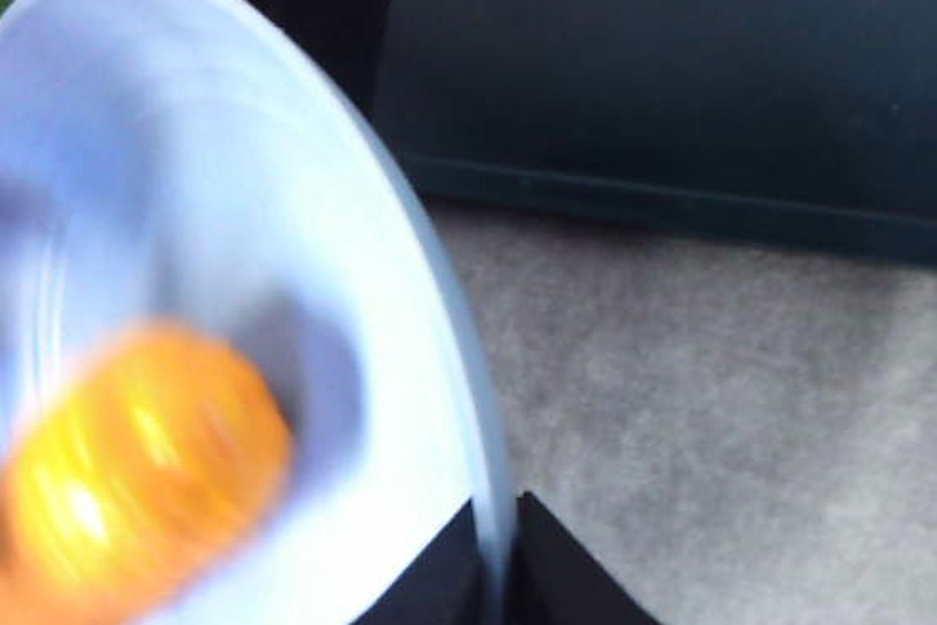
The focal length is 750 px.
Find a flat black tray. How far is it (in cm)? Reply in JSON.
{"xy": [704, 69], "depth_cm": 19.6}
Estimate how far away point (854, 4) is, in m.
0.177
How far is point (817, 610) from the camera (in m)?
0.181
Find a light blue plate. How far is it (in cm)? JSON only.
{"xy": [201, 186], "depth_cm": 15.7}
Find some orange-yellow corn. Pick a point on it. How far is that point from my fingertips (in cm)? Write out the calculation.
Where the fingertips would meet: pixel (505, 515), depth ≈ 12.3 cm
Orange-yellow corn: pixel (118, 496), depth ≈ 14.4 cm
Forward = object depth − fingertip depth = 14.4 − 12.3 = 2.1 cm
Right of the fingertips ≈ -7.3 cm
Down from the fingertips ≈ 0.1 cm
Total distance = √(forward² + right² + down²) = √(2.1² + (-7.3)² + 0.1²) = 7.6 cm
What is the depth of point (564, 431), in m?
0.217
